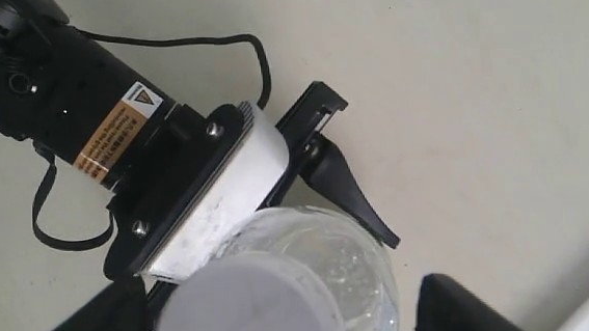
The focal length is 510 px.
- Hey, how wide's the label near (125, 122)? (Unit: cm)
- The label near (125, 122) has a width of 1.6cm.
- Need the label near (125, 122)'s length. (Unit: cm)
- Tip to tip, the label near (125, 122) measures about 5.2cm.
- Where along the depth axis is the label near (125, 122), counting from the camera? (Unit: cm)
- From where the picture was taken, the label near (125, 122) is about 24.2cm away.
